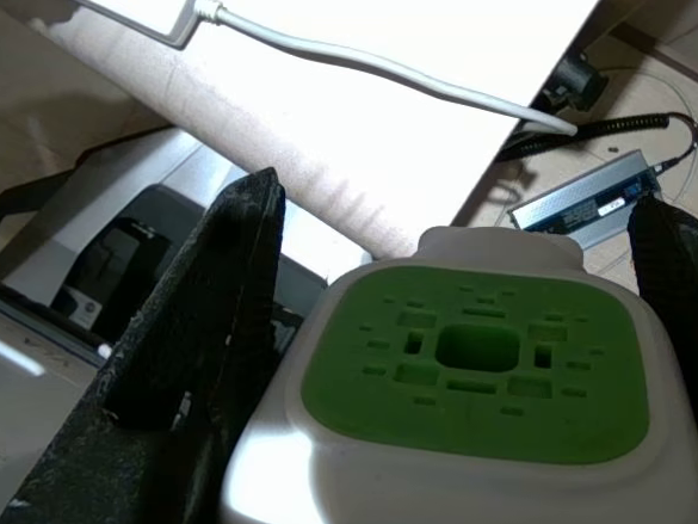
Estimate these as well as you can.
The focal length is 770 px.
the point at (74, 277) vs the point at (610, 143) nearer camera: point at (74, 277)
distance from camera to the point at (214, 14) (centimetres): 43
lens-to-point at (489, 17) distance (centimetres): 42
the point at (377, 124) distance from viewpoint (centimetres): 43
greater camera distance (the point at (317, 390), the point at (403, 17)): point at (403, 17)
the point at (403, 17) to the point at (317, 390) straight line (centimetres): 37
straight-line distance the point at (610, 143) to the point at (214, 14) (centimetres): 84
